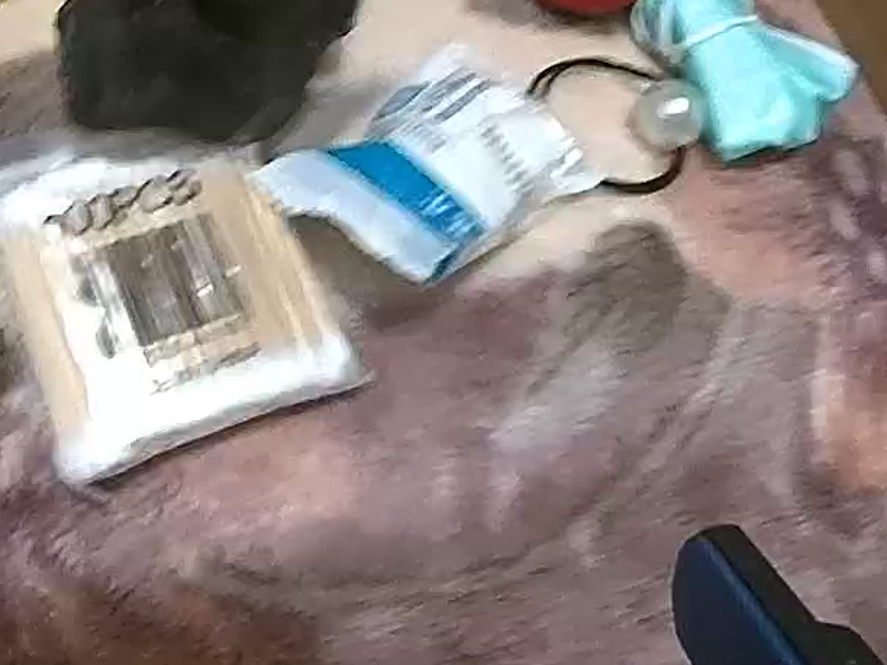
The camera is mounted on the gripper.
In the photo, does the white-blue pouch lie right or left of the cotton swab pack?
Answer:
right
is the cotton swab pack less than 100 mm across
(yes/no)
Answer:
yes
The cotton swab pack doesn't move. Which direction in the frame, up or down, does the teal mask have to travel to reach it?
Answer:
down
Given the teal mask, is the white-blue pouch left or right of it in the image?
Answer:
left
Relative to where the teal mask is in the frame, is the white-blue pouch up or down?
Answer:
down
